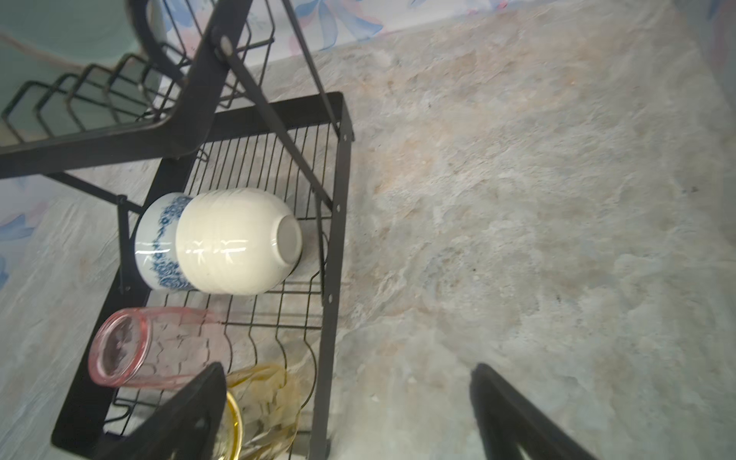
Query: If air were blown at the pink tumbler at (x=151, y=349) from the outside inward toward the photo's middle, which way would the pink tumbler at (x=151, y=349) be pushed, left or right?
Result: Right.
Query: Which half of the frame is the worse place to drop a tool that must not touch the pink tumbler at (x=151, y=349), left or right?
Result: Left.
